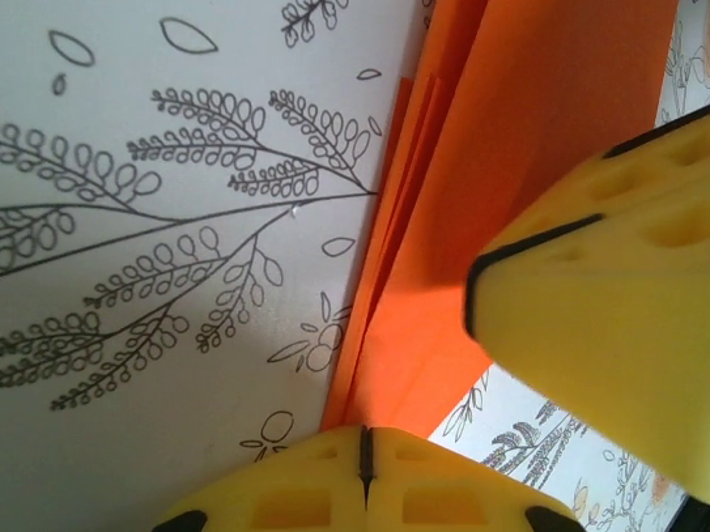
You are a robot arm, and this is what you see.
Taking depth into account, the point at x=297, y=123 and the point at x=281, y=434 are 4.9 cm apart.
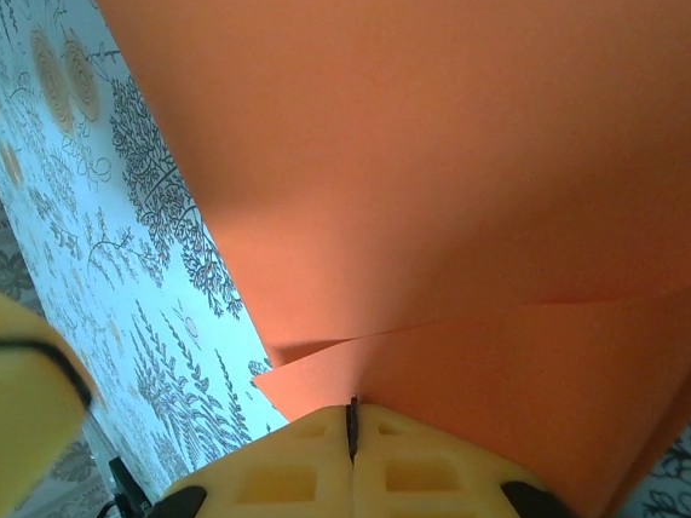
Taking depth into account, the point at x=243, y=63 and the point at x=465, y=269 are 5.2 cm apart.
